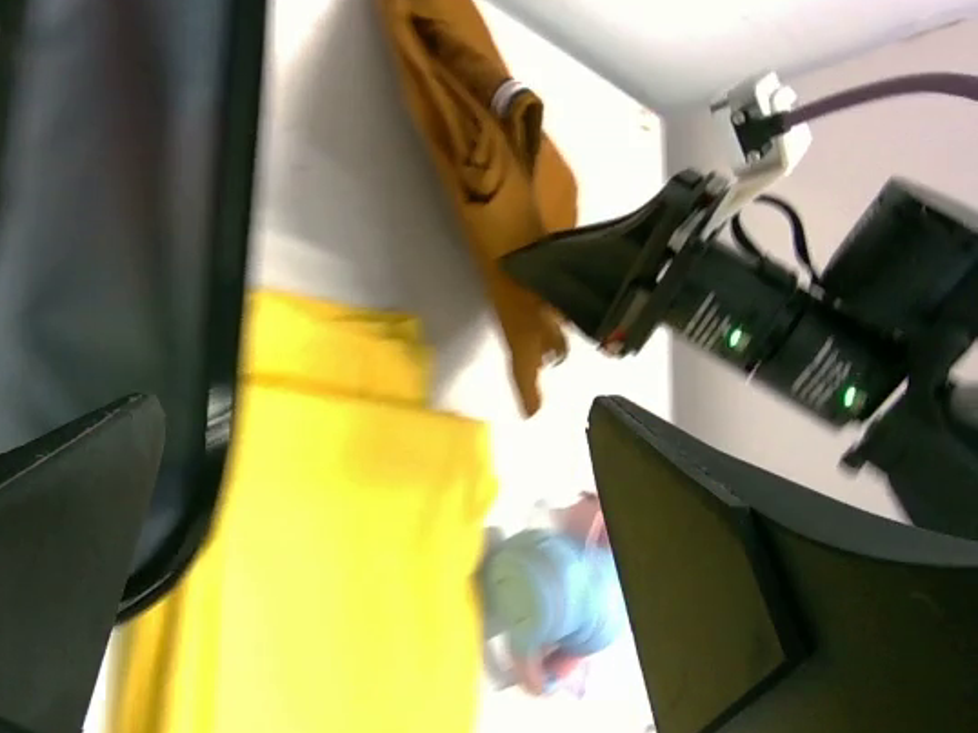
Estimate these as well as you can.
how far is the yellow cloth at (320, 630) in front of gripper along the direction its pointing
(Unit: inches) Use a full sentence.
Looking down the gripper's axis, the fingertips are behind the yellow cloth at (320, 630) by 1.8 inches.
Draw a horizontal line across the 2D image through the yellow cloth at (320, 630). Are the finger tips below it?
No.
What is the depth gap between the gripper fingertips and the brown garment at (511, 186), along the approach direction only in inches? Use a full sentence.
The along-axis distance from the fingertips to the brown garment at (511, 186) works out to 10.4 inches.
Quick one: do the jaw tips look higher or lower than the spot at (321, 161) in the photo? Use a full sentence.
The jaw tips are lower in the photo.
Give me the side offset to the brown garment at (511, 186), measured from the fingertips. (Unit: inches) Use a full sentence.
In the left-right direction, the brown garment at (511, 186) is displaced from the claw by 2.9 inches right.
